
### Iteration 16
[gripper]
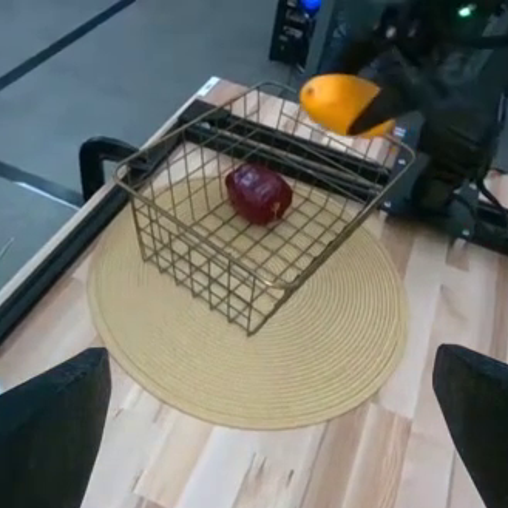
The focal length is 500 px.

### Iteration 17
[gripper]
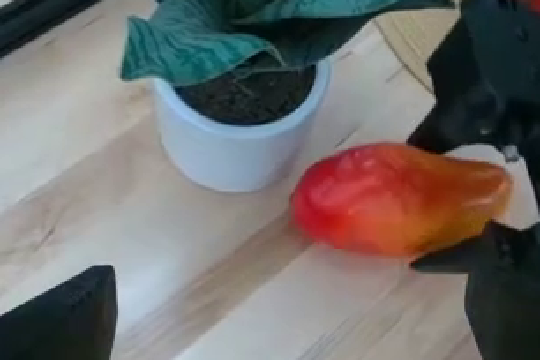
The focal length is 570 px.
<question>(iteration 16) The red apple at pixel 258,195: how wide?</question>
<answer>85 millimeters</answer>
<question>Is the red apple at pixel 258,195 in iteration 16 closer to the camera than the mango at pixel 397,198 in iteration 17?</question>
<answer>no</answer>
